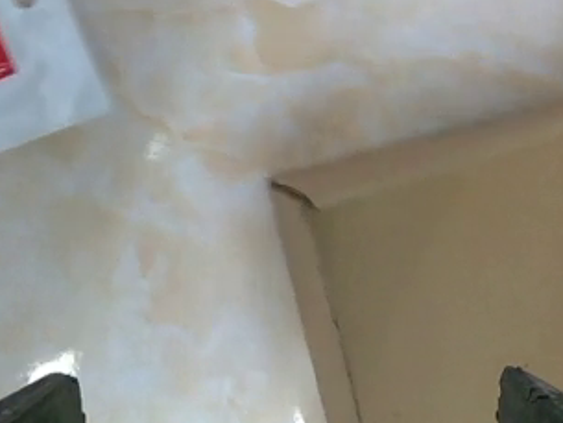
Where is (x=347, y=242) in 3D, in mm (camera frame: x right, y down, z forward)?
(28, 14, 303)

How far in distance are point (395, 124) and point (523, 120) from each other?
57 mm

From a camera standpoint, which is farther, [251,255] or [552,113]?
[552,113]

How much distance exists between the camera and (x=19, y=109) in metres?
0.265

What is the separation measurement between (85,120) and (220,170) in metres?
0.054

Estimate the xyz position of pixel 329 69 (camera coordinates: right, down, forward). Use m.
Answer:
(0.019, -0.056, 0.295)

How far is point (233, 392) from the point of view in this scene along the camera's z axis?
30.0cm

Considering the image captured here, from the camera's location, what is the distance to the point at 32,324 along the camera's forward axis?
279 millimetres

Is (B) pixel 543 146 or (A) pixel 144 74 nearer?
(A) pixel 144 74

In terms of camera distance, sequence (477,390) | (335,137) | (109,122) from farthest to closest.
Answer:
1. (477,390)
2. (335,137)
3. (109,122)

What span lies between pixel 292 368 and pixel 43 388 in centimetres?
18.5

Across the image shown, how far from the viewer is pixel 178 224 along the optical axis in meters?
0.288

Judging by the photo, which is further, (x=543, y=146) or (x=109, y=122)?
(x=543, y=146)

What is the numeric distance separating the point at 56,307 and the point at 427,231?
157 millimetres

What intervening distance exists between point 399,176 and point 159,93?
9.7 centimetres

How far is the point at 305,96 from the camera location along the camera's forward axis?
11.57 inches

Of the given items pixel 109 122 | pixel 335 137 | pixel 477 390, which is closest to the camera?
pixel 109 122

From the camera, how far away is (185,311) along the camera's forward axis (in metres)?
0.292

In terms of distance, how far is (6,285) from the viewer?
0.903ft

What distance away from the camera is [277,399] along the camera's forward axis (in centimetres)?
30.4

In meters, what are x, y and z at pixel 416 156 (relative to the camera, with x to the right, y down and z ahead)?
(0.054, -0.022, 0.294)

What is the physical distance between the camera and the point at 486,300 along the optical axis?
0.320 meters

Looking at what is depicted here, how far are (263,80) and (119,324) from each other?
0.112 m
